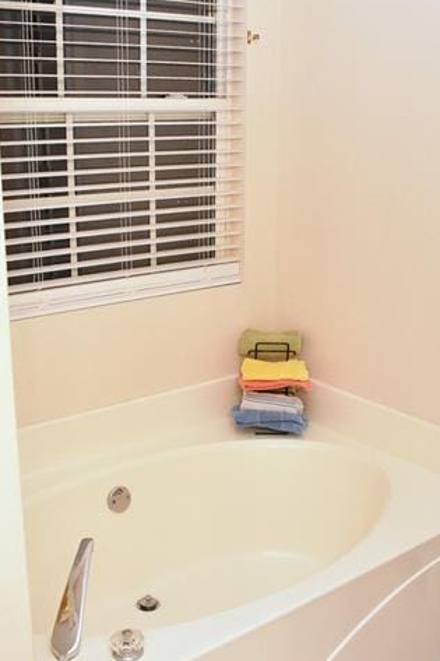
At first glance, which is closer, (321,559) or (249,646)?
(249,646)

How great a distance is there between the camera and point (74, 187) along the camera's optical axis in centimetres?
260

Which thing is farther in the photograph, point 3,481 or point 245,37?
point 245,37

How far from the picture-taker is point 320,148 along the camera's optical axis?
2.88m

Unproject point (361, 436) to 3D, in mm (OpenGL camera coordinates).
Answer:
(497, -373, -2907)

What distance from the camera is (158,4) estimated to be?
267cm

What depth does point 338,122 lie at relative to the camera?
2.79 meters

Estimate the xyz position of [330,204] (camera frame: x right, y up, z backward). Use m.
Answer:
(0.39, 0.44, -2.88)

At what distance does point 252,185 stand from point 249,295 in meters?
0.41

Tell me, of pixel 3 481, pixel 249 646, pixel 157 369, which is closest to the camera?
pixel 3 481

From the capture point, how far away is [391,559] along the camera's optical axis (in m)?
2.21

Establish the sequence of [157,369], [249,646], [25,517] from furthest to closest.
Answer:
[157,369] → [25,517] → [249,646]

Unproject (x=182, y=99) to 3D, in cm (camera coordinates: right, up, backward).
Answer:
(-13, 77, -278)

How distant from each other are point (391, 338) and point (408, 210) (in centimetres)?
44

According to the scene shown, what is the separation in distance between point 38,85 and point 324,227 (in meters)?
1.07

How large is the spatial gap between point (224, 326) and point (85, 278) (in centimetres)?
60

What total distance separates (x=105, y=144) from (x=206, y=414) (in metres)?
1.03

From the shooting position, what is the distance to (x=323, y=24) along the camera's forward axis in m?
2.78

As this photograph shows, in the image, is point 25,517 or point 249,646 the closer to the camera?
point 249,646

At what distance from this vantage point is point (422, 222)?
2590mm

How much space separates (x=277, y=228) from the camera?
310 centimetres

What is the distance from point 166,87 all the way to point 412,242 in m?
0.96

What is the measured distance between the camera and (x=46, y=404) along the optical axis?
8.71 feet
